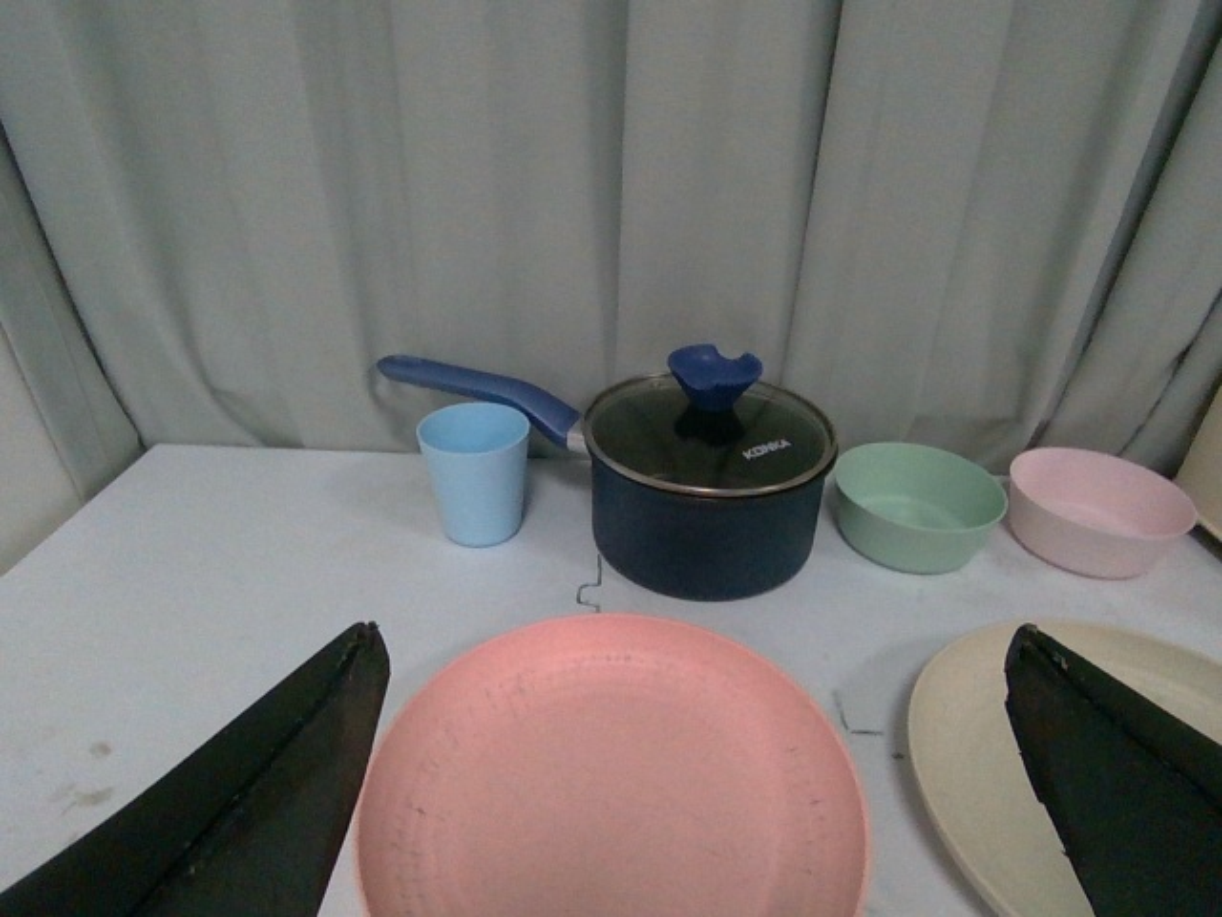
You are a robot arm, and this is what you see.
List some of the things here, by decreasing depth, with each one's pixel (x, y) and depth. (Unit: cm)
pink bowl: [1081, 511], 60.4 cm
green bowl: [904, 507], 60.1 cm
blue cup: [487, 432], 56.2 cm
dark blue saucepan: [608, 411], 53.4 cm
gray curtain: [988, 232], 52.5 cm
pink plate: [604, 765], 38.9 cm

